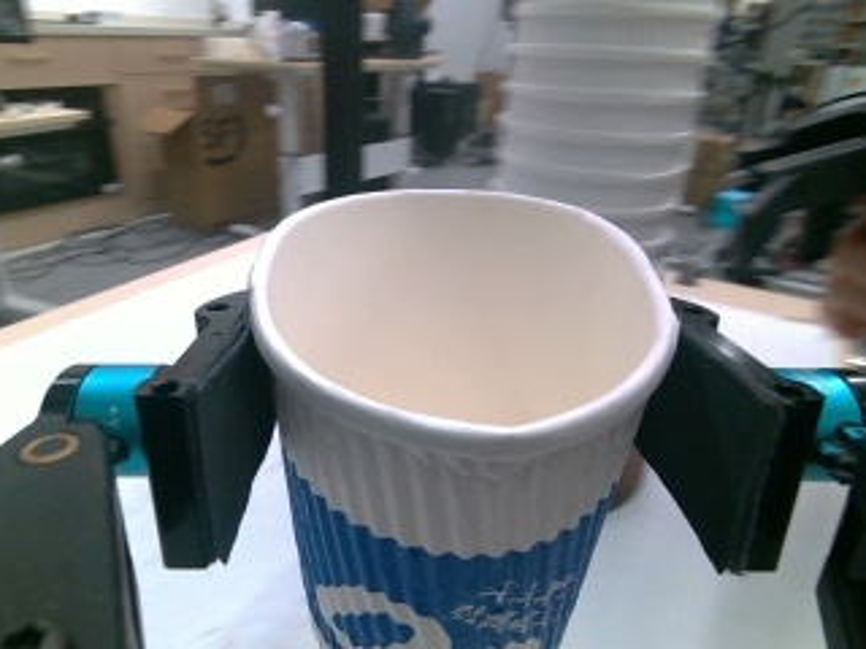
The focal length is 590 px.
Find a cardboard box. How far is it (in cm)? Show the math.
Position in the image: (217, 136)
Endpoints: (204, 76), (216, 227)
Size in the image = √((216 - 204)² + (227 - 76)²) = 151 px
Actual size ≈ 61.3 cm
Depth = focal length × actual size / size in the image = 590 × 61.3 / 151 = 239.5 cm
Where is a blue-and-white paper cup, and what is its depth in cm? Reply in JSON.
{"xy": [464, 317], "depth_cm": 14.5}
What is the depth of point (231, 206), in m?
2.602
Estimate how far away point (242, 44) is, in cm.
230.1
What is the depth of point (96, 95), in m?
2.436
